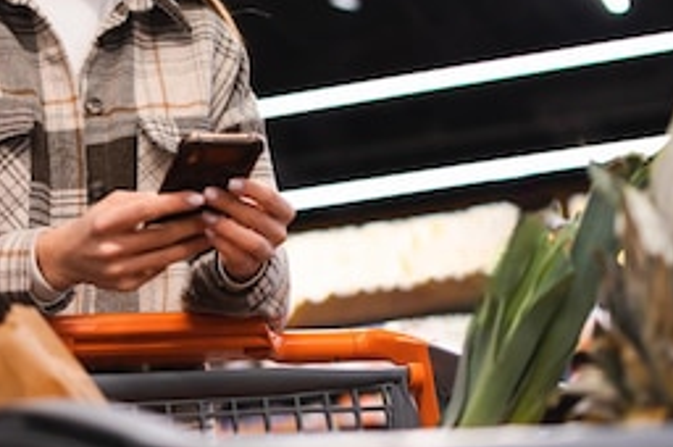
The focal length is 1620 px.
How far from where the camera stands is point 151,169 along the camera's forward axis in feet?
6.05

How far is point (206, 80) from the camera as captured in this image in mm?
1919

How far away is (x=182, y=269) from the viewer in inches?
79.1

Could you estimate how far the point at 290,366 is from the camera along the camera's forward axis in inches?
58.3

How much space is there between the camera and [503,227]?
9.68m

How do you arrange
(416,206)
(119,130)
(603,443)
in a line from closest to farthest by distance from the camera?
1. (603,443)
2. (119,130)
3. (416,206)

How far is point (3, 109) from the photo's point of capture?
1.75 m

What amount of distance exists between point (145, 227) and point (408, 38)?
13.2 meters

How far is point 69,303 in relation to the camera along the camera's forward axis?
1734mm

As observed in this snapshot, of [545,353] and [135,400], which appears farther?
[135,400]

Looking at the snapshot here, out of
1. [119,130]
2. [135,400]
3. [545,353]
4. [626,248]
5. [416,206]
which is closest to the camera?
[626,248]

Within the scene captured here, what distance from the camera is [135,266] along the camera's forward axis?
1432mm

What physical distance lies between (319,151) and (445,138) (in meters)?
1.35

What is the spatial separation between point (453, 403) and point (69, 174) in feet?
2.58

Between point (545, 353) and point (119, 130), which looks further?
point (119, 130)

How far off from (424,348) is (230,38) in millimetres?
541

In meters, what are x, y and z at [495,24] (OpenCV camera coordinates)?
(1.49, -1.86, 15.16)

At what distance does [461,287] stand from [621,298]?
28.9 feet

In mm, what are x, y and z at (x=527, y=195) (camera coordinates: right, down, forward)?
(1132, -166, 9682)

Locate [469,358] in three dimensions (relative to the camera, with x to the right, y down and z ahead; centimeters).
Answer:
(9, 9, 113)

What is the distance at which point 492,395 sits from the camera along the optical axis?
110 centimetres

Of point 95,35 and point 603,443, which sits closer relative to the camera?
point 603,443

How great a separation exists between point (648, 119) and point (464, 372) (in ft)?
45.0
